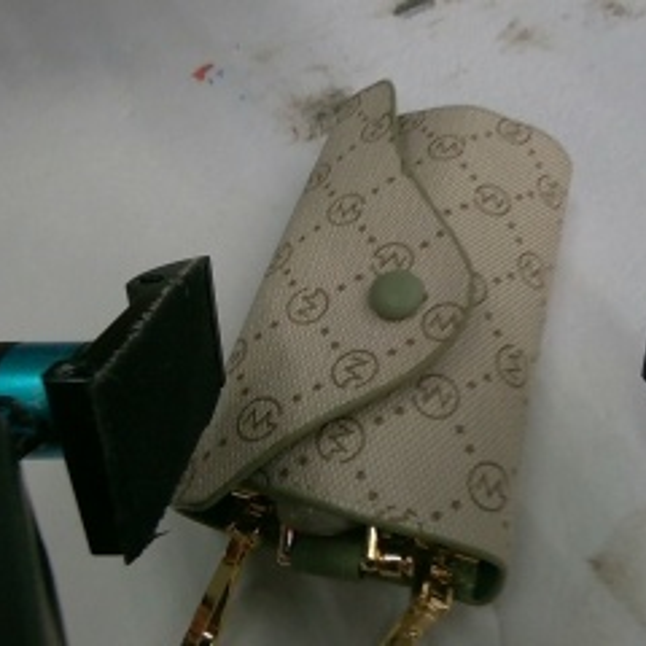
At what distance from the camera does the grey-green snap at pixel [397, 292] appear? Its depth is about 0.109m.
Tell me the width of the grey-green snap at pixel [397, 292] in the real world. Just about 0.010m.
